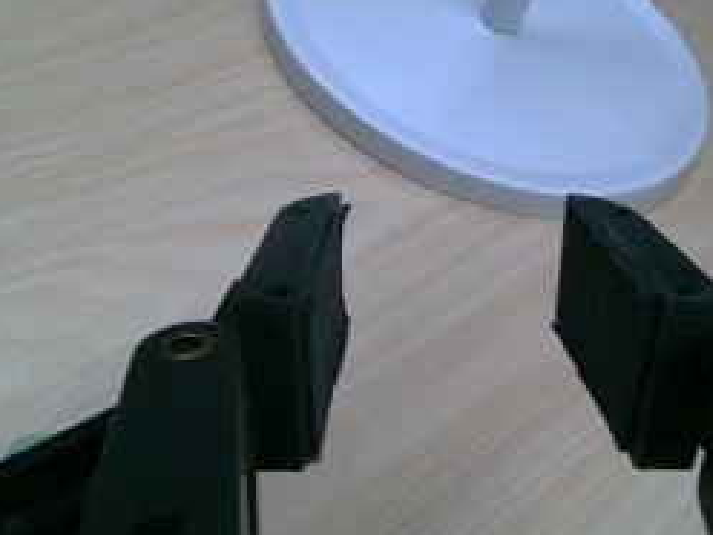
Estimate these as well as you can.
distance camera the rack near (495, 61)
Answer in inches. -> ~10.2 inches
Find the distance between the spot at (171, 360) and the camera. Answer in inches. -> ~2.9 inches
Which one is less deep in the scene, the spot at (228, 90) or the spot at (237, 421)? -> the spot at (237, 421)
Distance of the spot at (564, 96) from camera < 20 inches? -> yep
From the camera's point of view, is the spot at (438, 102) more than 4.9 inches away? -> yep
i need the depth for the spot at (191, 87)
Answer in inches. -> ~9.0 inches
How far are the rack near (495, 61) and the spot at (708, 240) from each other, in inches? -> ~4.5 inches
